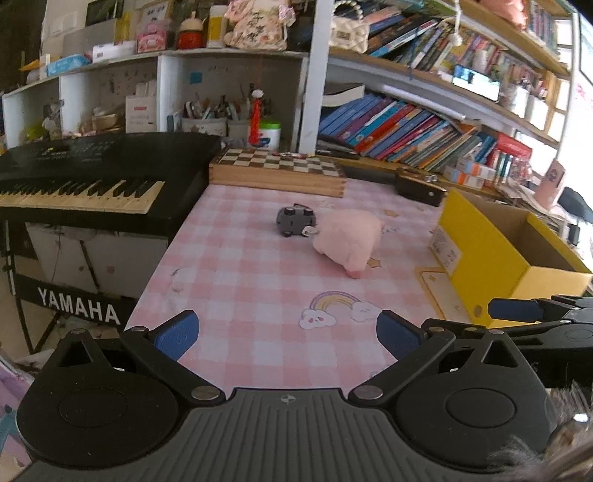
Check if the black keyboard seen at x=93, y=178 is closer to camera than the small grey toy car seen at x=295, y=220. (Y/N) -> N
As seen in the photo, which lies farther from the camera: the pink plush toy seen at x=347, y=237 or the chessboard case seen at x=277, y=172? -> the chessboard case
Please report the distance between the lens and pixel x=390, y=196. A rough figure will do. -> 64cm
Which one's nearer, the bench seen at x=259, y=281 or pixel x=404, y=178? -> the bench seen at x=259, y=281
What distance separates pixel x=465, y=202 from the camera? A rough figure will do. -> 36cm
Depth estimate for pixel x=459, y=243, please. A rough figure will do. -> 37cm
Find the depth of pixel x=412, y=171. A rough figure will do. -> 64cm
